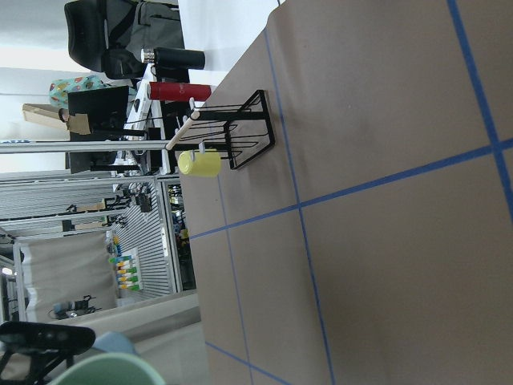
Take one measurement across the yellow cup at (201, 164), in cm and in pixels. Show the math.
True size: about 10.3 cm
Endpoints: (178, 164), (220, 164)
Size in the image = 220 - 178 = 42 px
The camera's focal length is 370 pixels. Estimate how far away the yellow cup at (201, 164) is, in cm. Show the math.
Distance = focal length * true size / size in the image = 370 * 10.3 / 42 = 90.7 cm
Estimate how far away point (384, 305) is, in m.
0.573
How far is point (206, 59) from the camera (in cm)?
138.8
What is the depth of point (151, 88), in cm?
128.1
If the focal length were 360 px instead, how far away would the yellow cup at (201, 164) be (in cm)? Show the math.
Distance = focal length * true size / size in the image = 360 * 10.3 / 42 = 88.3 cm
